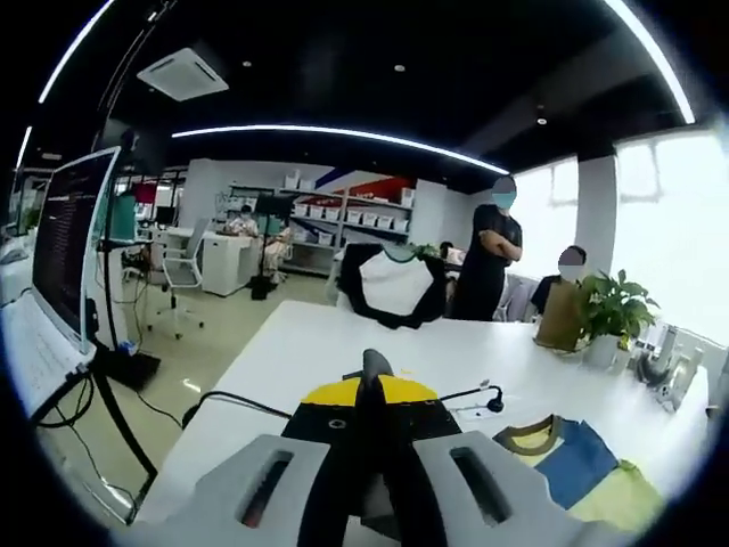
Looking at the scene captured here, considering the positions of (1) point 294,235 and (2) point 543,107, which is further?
(1) point 294,235

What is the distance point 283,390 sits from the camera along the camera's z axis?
0.368 metres

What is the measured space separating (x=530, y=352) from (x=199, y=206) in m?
6.395

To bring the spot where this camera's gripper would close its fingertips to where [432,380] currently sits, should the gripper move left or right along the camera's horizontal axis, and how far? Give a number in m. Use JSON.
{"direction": "right", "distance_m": 0.136}

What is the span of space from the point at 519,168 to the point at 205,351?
4.946 meters

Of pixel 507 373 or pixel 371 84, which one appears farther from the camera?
pixel 371 84

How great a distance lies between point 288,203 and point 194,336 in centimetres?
237.4

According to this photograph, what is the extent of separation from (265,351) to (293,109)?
3.533m

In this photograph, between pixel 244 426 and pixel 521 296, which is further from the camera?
pixel 521 296

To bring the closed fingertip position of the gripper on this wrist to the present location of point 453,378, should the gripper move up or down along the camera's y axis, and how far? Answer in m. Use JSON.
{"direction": "down", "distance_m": 0.204}

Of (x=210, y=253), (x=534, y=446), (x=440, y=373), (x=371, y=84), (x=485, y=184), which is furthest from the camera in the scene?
(x=485, y=184)

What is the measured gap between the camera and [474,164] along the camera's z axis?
4181 millimetres

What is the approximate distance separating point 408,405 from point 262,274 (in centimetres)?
388.2

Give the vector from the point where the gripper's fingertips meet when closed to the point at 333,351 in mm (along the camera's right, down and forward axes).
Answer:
(-95, 148, 434)

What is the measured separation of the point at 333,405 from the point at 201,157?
6.748 metres

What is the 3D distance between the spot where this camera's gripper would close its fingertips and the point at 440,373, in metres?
0.475

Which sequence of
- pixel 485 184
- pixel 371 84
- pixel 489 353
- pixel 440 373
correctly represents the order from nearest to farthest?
pixel 440 373 → pixel 489 353 → pixel 371 84 → pixel 485 184

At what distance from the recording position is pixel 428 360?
0.586m

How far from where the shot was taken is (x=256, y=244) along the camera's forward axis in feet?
11.442

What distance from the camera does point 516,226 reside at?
150.9 cm

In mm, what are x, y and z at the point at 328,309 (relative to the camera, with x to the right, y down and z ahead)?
(-165, 144, 876)

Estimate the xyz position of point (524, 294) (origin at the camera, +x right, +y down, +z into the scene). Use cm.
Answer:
(194.5, 30.8, 262.5)

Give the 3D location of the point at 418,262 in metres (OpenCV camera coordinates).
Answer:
(0.202, -0.035, 1.046)

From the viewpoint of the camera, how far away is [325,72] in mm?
1900

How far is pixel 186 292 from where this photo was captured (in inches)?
96.36

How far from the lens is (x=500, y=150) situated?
119.82 inches

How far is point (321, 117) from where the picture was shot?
3043 mm
